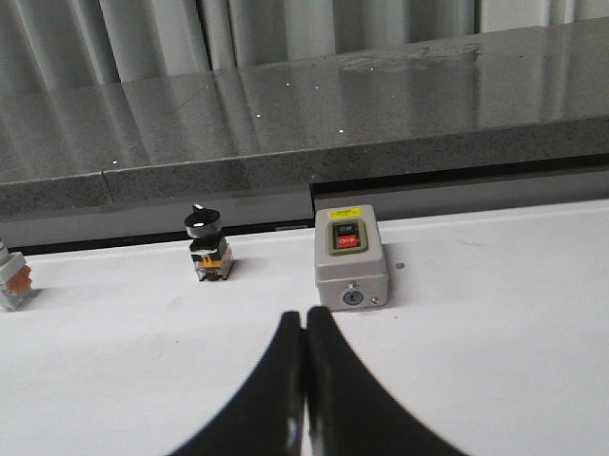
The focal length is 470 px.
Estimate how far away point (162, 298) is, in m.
0.45
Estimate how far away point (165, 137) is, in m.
0.61
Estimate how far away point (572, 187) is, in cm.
49.7
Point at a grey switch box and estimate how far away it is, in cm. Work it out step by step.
Position in the image: (352, 277)
Edges: (315, 261), (383, 255)
Apparent span = √((383 − 315)² + (261 − 255)²) = 68 px
Real span ≈ 5.5 cm
Distance = focal length × real span ÷ apparent span = 470 × 5.5 ÷ 68 = 38.0 cm
